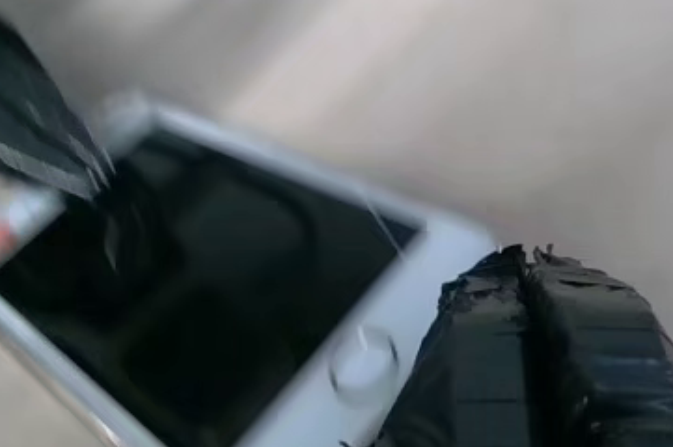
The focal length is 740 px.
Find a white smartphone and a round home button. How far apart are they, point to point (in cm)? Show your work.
White smartphone: pixel (293, 341), depth ≈ 11.2 cm
Round home button: pixel (364, 365), depth ≈ 10.6 cm
Offset across the image ≈ 1.2 cm
Depth offset = 11.2 − 10.6 = 0.6 cm
Distance = √(offset across the image² + depth offset²) = √(1.2² + 0.6²) = 1.3 cm
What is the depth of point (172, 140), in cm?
15.0
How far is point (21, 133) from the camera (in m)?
0.140
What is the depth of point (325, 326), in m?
0.112
